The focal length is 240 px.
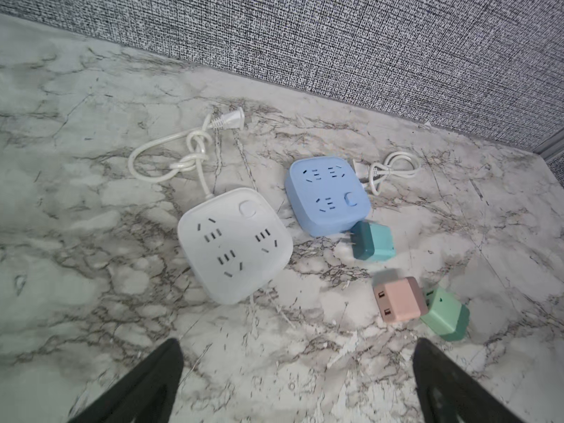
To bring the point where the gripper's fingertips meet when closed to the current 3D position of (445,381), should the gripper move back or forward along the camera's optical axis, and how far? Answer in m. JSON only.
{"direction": "back", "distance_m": 0.024}

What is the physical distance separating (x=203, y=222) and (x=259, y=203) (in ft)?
0.204

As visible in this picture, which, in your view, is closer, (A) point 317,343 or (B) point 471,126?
(A) point 317,343

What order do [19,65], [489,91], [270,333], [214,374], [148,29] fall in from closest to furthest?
1. [214,374]
2. [270,333]
3. [19,65]
4. [148,29]
5. [489,91]

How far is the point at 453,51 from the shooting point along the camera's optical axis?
1.388 ft

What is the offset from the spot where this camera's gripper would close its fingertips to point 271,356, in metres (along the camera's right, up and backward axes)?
(-0.014, -0.076, -0.130)

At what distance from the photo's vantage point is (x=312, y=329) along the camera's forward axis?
9.56 inches

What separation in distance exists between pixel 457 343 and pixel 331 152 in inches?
11.53

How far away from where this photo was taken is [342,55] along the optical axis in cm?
43.0

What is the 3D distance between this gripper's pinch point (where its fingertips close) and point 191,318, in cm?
16.3

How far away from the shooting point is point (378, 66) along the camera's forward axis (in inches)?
17.53

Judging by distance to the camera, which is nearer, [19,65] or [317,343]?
[317,343]

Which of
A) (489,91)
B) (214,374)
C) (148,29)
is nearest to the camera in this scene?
(214,374)

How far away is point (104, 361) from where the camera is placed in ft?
0.645

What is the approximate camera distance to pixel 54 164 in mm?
267

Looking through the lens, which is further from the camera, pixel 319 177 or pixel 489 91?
pixel 489 91

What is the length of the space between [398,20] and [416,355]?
1.588 ft

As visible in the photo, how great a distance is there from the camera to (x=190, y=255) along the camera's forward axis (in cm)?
22.2

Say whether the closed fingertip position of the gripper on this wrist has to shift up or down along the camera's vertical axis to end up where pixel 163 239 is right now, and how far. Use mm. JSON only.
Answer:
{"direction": "up", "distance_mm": 25}

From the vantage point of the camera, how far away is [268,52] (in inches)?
16.82

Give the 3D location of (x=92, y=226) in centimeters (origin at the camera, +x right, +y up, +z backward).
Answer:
(-18.6, -1.4, -24.5)

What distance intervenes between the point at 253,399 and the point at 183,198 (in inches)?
8.01

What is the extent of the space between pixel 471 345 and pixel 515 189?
1.214 feet

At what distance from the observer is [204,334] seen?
220 mm

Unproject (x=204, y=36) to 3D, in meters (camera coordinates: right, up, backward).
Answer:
(-0.127, 0.273, -0.409)

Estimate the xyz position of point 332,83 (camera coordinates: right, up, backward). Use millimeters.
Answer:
(103, 236, -467)

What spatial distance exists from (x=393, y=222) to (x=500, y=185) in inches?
12.06
